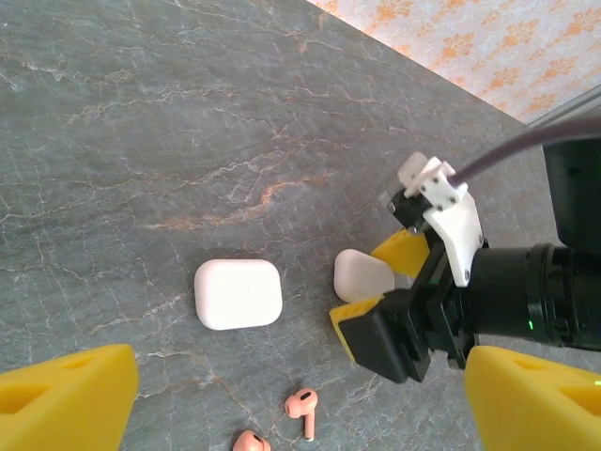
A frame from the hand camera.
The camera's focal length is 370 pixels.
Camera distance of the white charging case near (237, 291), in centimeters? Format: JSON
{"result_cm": 23.3}
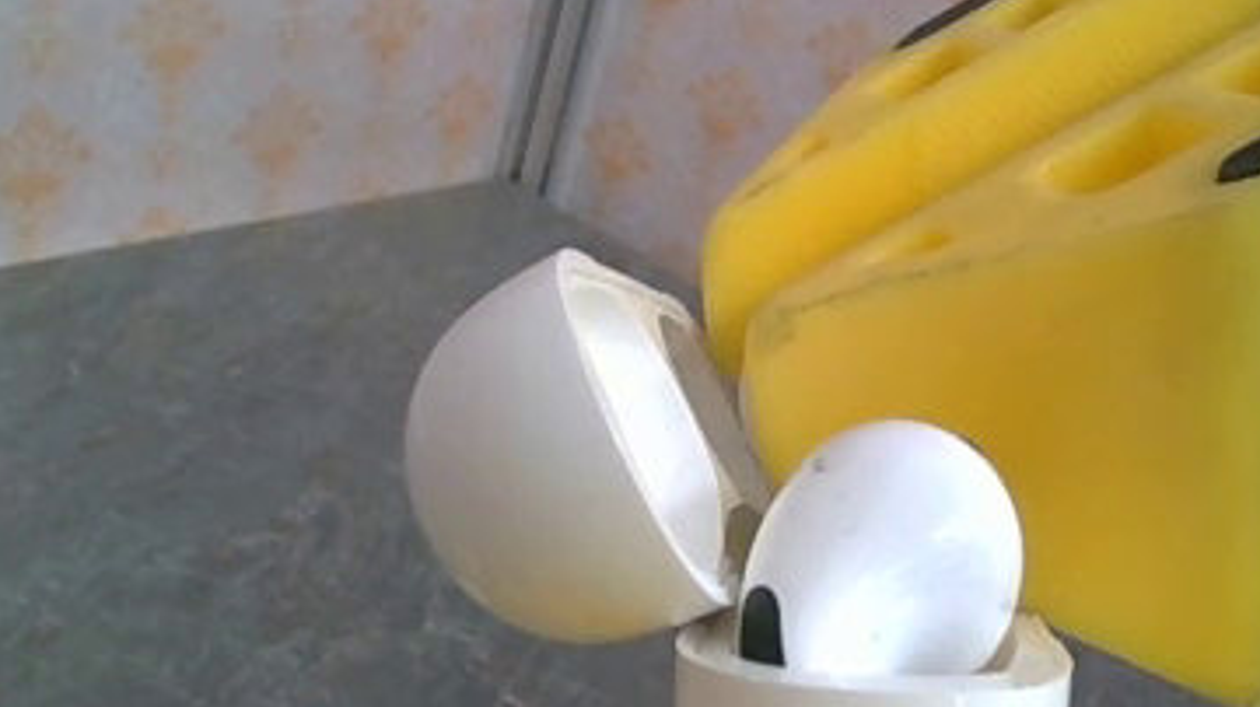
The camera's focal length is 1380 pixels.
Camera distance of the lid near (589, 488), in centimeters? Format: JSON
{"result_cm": 6.4}
